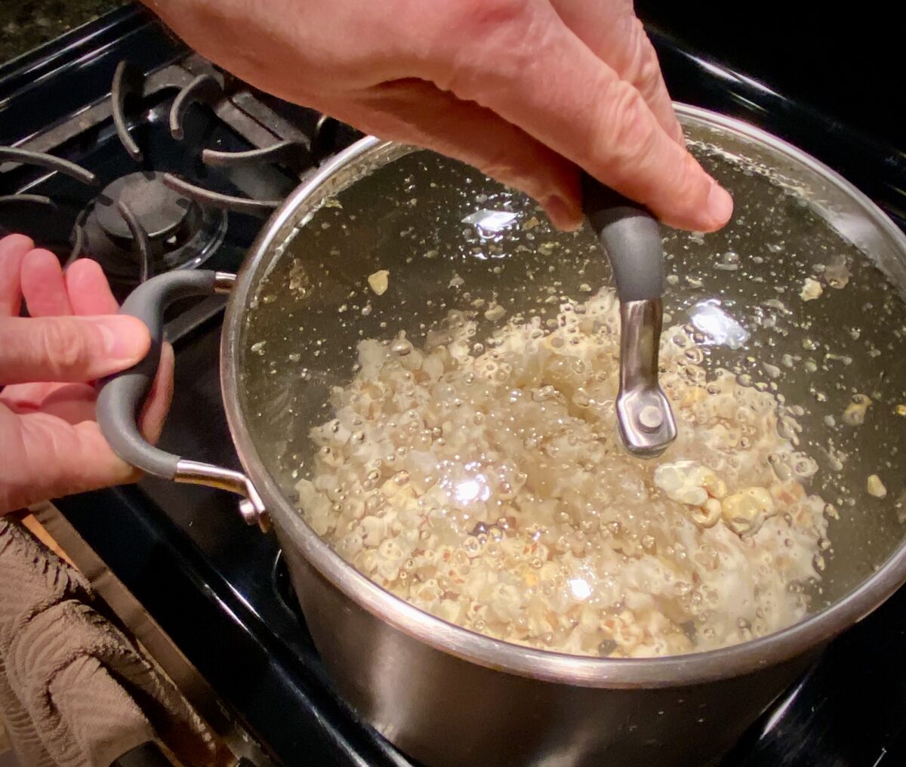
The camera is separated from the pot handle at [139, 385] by 0.46 m.
